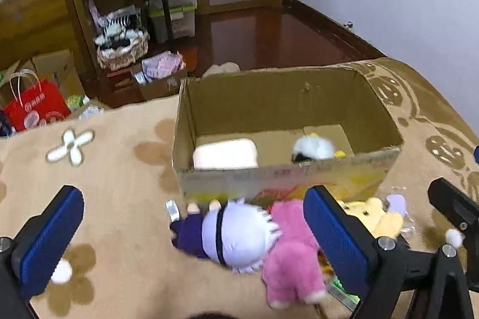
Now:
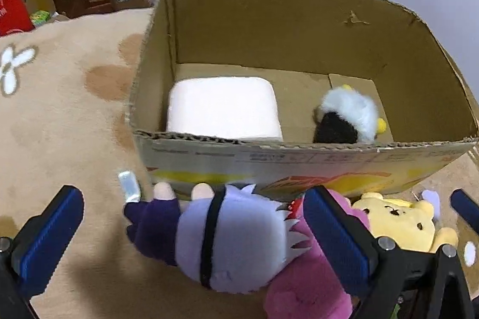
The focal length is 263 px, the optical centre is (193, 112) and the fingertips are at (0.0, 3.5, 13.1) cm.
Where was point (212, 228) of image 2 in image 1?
[221, 223]
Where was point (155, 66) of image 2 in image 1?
[182, 140]
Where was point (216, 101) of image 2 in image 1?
[220, 155]
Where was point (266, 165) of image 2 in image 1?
[251, 182]
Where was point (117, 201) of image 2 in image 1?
[165, 224]
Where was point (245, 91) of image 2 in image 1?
[237, 148]
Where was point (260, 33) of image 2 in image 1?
[247, 110]
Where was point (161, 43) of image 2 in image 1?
[185, 128]
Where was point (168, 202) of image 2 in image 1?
[196, 216]
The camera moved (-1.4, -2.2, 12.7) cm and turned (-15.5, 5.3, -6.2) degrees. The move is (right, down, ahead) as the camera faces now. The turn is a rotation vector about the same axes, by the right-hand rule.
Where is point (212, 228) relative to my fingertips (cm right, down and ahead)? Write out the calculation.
Match in image 1: (221, 223)
Lens distortion: small
With the camera's turn undone = (221, 223) rotated by (15.5, -5.3, 6.2) degrees = (188, 147)
Parallax in y = 147 - 228 = -81 px
Pixels from centre = 147 - 112 = 35 px
Depth = (focal length · move down - pixels from centre · move ahead) / parallax = (263 · (-2.2) - 35 · 12.7) / (-81) = (-578.6 - 444.5) / (-81) = -1023.1 / (-81) = 12.6 cm
Right of the camera ≈ 1.0 cm
Down from the camera ≈ 6.0 cm
Offset = (right, down, depth) - fingertips = (1.0, 6.0, 12.6) - (0.0, 3.5, 13.1) = (1.0, 2.5, -0.5) cm
If I closed now, would that point be between the fingertips? no
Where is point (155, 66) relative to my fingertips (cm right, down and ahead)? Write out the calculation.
Match in image 1: (182, 140)
Lens distortion: small
With the camera's turn undone = (182, 140) rotated by (15.5, -5.3, 6.2) degrees = (158, 66)
Parallax in x = 158 - 155 = 3 px, too small to triangulate
Estimated depth ≈ 15.7 cm
Right of the camera = (x - centre x) · depth / focal length = (155 - 193) · 15.7 / 263 = -2.3 cm
Down from the camera = (y - centre y) · depth / focal length = (66 - 112) · 15.7 / 263 = -2.7 cm
Offset = (right, down, depth) - fingertips = (-2.3, -2.7, 15.7) - (0.0, 3.5, 13.1) = (-2.3, -6.2, 2.6) cm
If I closed now, would that point be between the fingertips? no
